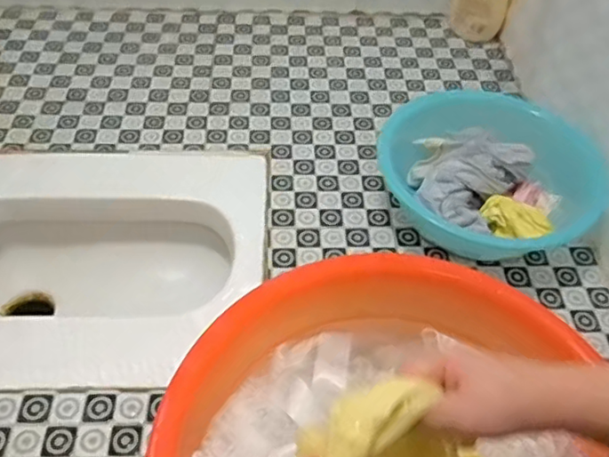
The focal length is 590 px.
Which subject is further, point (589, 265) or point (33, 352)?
point (589, 265)

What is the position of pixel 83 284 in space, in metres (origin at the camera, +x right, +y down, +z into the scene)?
(-0.373, 0.095, 0.993)

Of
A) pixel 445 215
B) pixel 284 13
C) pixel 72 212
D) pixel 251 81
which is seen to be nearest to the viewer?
pixel 445 215

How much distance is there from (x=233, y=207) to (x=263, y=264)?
121 millimetres

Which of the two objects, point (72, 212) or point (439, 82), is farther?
point (439, 82)

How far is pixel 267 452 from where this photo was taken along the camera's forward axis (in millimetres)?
602

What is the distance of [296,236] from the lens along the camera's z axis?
2.910 ft

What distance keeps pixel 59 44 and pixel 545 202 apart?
934 mm

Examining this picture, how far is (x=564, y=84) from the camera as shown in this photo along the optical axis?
931mm

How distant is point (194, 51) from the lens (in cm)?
115.0

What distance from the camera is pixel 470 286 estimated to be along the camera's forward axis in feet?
2.201

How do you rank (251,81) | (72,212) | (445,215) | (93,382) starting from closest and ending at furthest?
(93,382), (445,215), (72,212), (251,81)

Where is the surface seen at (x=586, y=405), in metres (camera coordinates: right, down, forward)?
(0.185, 0.117, 0.391)

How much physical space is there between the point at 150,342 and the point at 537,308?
46.7 cm

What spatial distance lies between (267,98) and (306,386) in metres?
0.595

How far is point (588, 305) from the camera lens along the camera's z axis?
82.9cm

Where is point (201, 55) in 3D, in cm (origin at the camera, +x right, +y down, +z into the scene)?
(-20.1, -33.7, 114.2)

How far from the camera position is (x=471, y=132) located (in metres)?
0.919

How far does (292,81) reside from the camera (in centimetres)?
111.1

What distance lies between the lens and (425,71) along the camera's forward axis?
3.712 feet

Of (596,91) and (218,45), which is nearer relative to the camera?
(596,91)

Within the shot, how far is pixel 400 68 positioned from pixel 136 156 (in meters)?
0.531

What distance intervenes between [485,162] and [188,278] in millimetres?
512
